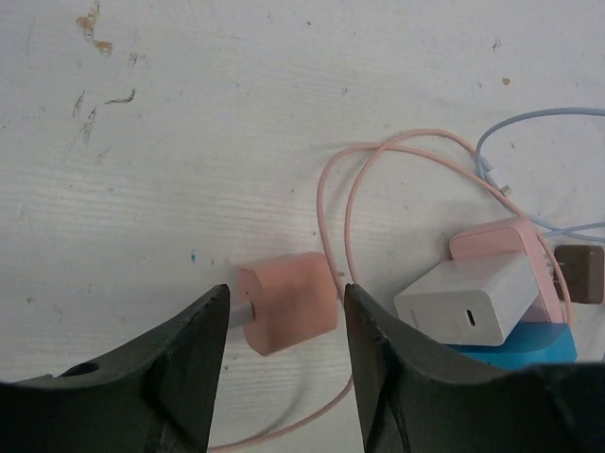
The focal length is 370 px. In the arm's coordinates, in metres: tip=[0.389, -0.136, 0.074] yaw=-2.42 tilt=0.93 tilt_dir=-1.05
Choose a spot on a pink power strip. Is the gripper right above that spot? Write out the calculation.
Pink power strip: pixel (509, 235)
Spot straight below the gripper: (272, 283)
Error right in the picture ≈ 0.132 m
Error up in the picture ≈ 0.025 m
Picture right, in the arm's axes = (cos(yaw), sin(yaw)) = (cos(-2.42), sin(-2.42)) = (-0.751, -0.661)
Picture up, in the arm's axes = (-sin(yaw), cos(yaw)) = (0.661, -0.751)
Move = error right * picture right + error up * picture up = 0.132 * (-0.751, -0.661) + 0.025 * (0.661, -0.751) = (-0.083, -0.106) m
Goal = tip + move = (0.389, -0.136) + (-0.083, -0.106) = (0.306, -0.242) m
Length of the move = sqrt((-0.083)^2 + (-0.106)^2) = 0.135 m
Lined up (within 0.02 m)? 0.135 >= 0.02, so no
